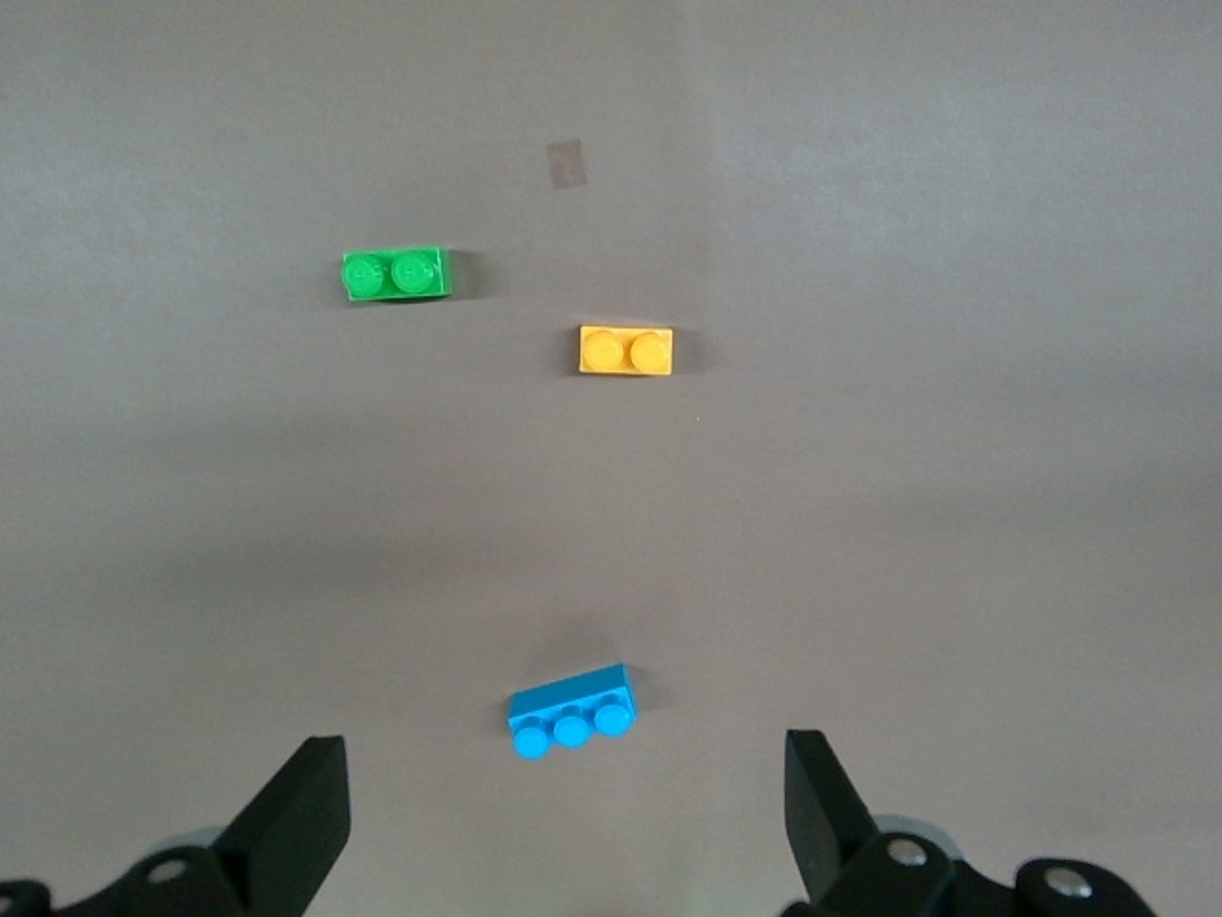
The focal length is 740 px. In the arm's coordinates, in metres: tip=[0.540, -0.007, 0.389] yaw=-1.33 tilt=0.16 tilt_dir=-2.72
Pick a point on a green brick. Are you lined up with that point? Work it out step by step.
Green brick: at (392, 272)
Going straight down, the gripper lands at: (585, 419)
Error right in the picture: about -0.121 m
Error up in the picture: about 0.108 m
Picture right, in the arm's axes = (cos(yaw), sin(yaw)) = (cos(-1.33), sin(-1.33)) = (0.238, -0.971)
Picture up, in the arm's axes = (-sin(yaw), cos(yaw)) = (0.971, 0.238)
Move = error right * picture right + error up * picture up = -0.121 * (0.238, -0.971) + 0.108 * (0.971, 0.238) = (0.076, 0.143) m
Target = tip + move = (0.540, -0.007) + (0.076, 0.143) = (0.616, 0.136) m
Distance to move = sqrt(0.076^2 + 0.143^2) = 0.162 m
Lined up (within 0.02 m)? 0.162 >= 0.02, so no
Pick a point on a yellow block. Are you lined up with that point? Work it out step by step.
Yellow block: at (613, 352)
Going straight down, the gripper lands at: (585, 419)
Error right in the picture: about 0.020 m
Error up in the picture: about 0.053 m
Picture right, in the arm's axes = (cos(yaw), sin(yaw)) = (cos(-1.33), sin(-1.33)) = (0.238, -0.971)
Picture up, in the arm's axes = (-sin(yaw), cos(yaw)) = (0.971, 0.238)
Move = error right * picture right + error up * picture up = 0.020 * (0.238, -0.971) + 0.053 * (0.971, 0.238) = (0.056, -0.007) m
Target = tip + move = (0.540, -0.007) + (0.056, -0.007) = (0.596, -0.014) m
Distance to move = sqrt(0.056^2 + (-0.007)^2) = 0.056 m
Lined up (within 0.02 m)? 0.056 >= 0.02, so no
